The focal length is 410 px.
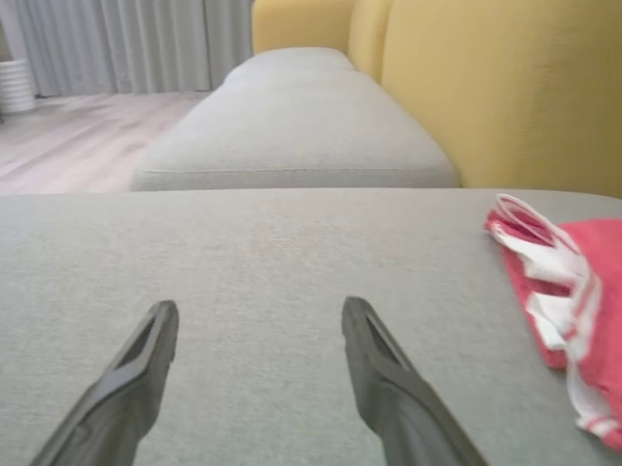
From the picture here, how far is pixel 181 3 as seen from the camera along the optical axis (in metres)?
3.426

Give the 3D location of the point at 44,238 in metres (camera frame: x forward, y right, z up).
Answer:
(0.338, -0.238, -0.003)

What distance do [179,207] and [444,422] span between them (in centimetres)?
37.5

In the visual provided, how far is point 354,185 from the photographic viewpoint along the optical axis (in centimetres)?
68.9

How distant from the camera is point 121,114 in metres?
2.867

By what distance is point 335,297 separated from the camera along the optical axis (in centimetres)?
27.1

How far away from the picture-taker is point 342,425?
19.0 centimetres

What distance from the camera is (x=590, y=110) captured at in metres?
0.574

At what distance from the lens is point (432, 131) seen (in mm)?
924

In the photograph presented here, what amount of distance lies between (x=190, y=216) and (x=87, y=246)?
0.324 ft

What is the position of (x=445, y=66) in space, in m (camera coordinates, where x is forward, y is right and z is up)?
(0.890, 0.262, 0.328)

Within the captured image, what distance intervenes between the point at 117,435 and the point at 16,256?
32.0 cm

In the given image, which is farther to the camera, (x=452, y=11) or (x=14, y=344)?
(x=452, y=11)

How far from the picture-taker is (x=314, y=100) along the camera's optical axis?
1002 mm

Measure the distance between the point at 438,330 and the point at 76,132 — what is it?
2690mm

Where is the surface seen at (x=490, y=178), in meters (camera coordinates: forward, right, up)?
(0.671, 0.269, 0.081)

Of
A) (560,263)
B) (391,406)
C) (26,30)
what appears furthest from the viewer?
(26,30)

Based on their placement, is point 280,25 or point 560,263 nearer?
point 560,263

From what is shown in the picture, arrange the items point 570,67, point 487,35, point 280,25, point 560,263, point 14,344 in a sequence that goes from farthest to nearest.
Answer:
point 280,25 > point 487,35 > point 570,67 > point 560,263 > point 14,344

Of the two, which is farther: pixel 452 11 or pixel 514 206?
pixel 452 11

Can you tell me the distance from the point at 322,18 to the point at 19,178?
2025 mm

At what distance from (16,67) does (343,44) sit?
2400 mm

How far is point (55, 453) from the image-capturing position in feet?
0.185
